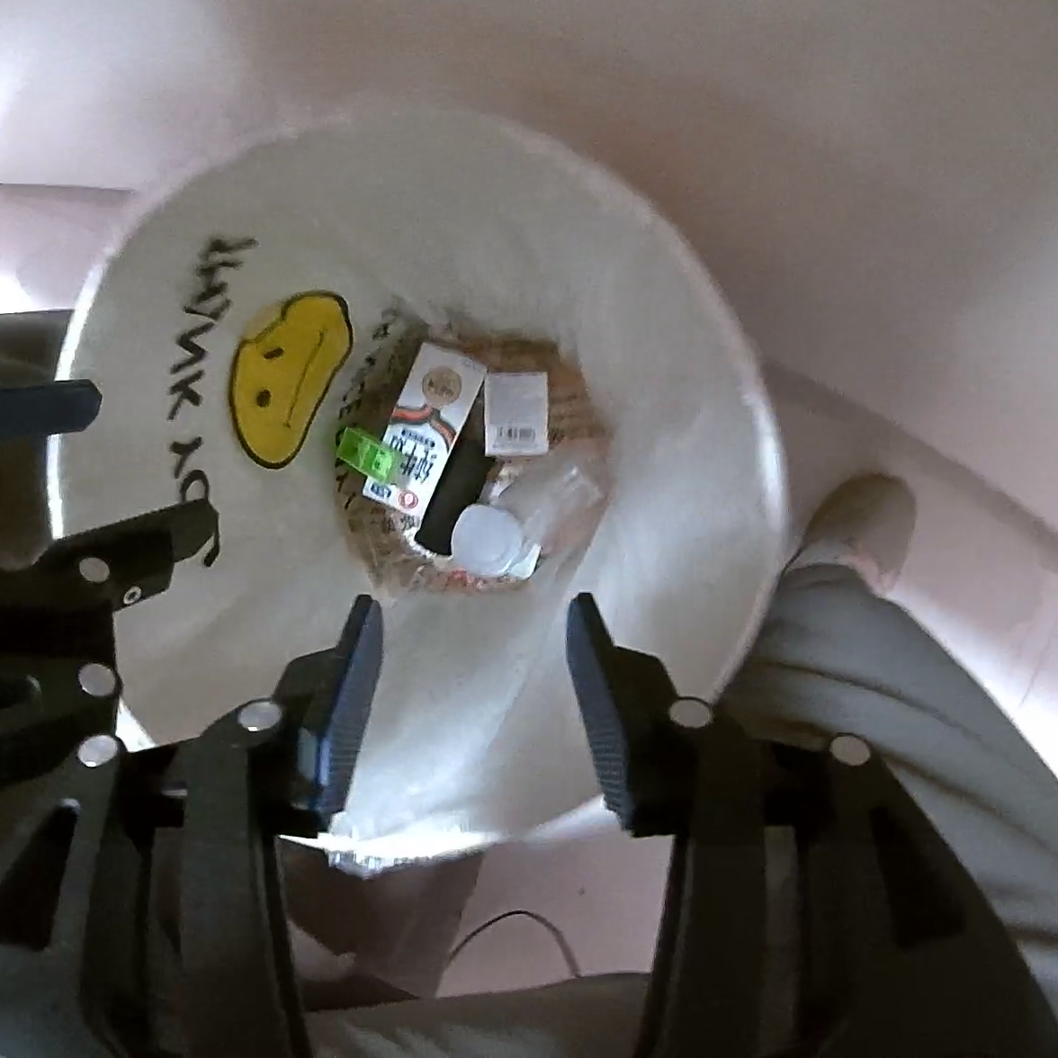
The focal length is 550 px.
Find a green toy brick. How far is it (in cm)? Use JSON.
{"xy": [363, 457], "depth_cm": 38.5}
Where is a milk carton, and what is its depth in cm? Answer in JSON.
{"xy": [428, 436], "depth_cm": 38.3}
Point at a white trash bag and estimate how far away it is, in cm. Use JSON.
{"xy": [568, 247], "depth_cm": 16.7}
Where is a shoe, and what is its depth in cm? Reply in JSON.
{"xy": [861, 518], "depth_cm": 34.3}
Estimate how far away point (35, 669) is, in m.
0.068
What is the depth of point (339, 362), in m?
0.330
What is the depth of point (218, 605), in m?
0.249
